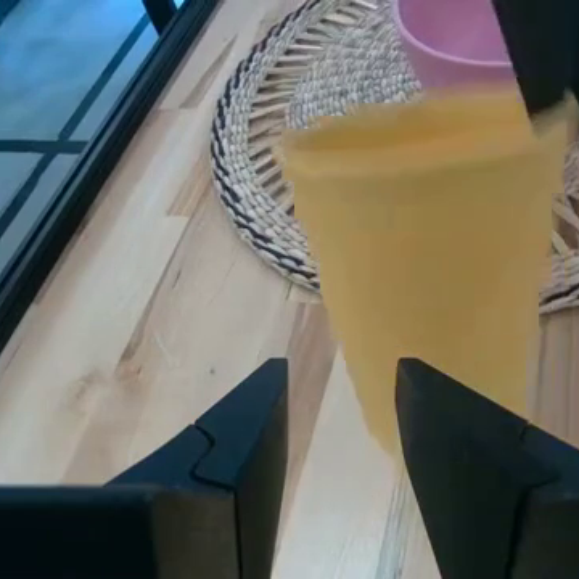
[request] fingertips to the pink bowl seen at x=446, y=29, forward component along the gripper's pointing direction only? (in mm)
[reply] About 286 millimetres.
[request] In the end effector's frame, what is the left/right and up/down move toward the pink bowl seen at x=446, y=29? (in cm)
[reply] 8.7 centimetres right, 10.3 centimetres up.
